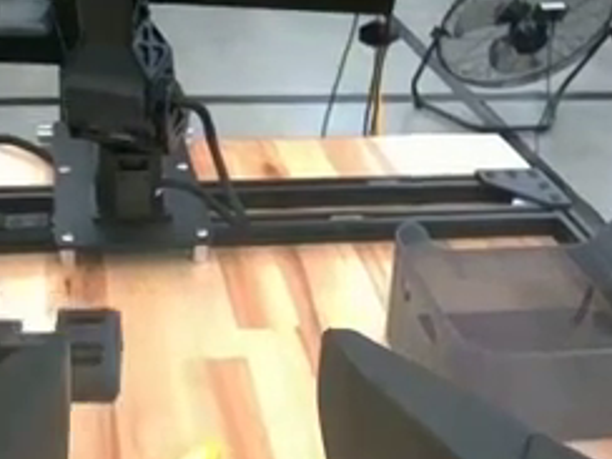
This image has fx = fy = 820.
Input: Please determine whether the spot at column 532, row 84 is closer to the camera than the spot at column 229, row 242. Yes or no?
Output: No.
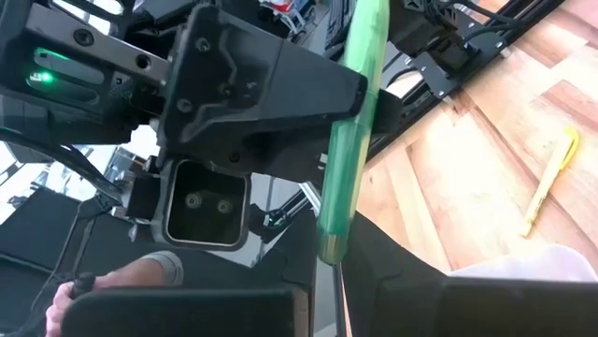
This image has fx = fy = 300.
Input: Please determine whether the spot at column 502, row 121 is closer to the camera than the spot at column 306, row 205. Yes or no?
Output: Yes.
